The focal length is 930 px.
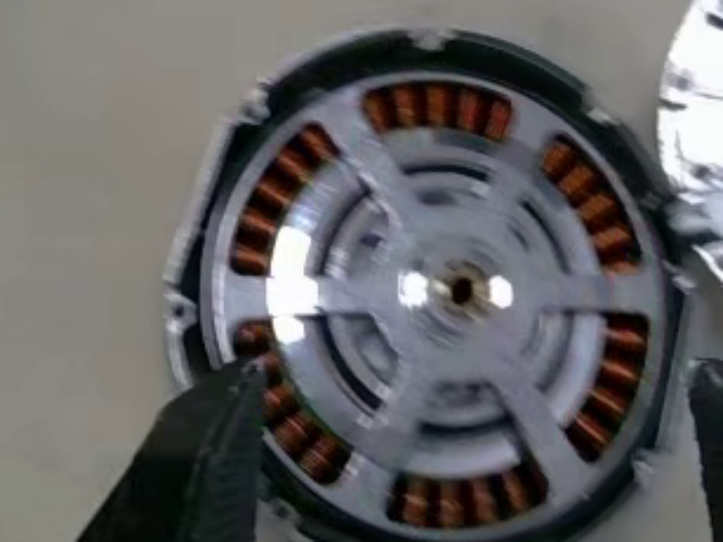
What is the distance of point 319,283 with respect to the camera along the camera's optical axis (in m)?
0.13

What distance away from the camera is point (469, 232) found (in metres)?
0.14

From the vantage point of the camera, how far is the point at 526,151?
0.14 meters

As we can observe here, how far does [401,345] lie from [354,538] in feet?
0.09

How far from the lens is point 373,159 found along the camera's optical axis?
136 millimetres

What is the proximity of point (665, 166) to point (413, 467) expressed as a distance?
0.185 feet

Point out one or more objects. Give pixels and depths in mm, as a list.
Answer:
- spoked rotor [446,295]: 134 mm
- motor housing [229,199]: 134 mm

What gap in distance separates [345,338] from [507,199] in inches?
1.23

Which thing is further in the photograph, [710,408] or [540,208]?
[540,208]

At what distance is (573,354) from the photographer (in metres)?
0.13

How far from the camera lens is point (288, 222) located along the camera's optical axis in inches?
5.33

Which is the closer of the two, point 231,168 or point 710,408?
point 710,408

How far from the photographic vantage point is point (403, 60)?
13.8cm

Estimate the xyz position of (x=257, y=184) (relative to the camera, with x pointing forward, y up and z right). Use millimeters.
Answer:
(135, 13, -15)

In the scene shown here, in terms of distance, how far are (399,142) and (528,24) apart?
4.0 cm

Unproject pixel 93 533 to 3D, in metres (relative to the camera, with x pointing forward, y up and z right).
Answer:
(0.076, -0.021, -0.022)

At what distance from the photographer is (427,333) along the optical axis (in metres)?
0.13
